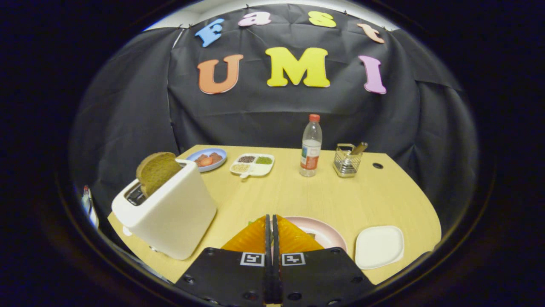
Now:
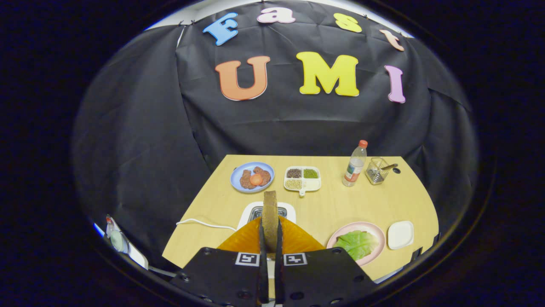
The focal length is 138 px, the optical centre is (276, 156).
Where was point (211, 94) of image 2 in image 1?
[191, 89]
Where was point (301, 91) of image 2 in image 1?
[269, 83]
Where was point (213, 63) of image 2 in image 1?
[196, 62]
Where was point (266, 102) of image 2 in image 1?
[236, 95]
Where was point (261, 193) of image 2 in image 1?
[204, 174]
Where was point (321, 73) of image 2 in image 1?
[289, 66]
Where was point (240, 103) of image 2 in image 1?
[213, 96]
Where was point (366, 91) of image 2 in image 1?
[339, 82]
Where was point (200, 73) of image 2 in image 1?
[185, 70]
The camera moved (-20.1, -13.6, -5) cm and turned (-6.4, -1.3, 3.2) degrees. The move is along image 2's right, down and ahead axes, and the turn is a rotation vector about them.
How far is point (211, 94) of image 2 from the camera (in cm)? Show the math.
Match in image 1: (191, 89)
Lens distortion: too large to triangulate
Estimated depth ~ 69.1 cm
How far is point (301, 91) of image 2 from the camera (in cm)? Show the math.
Match in image 1: (269, 83)
Lens distortion: too large to triangulate
Estimated depth ~ 69.7 cm
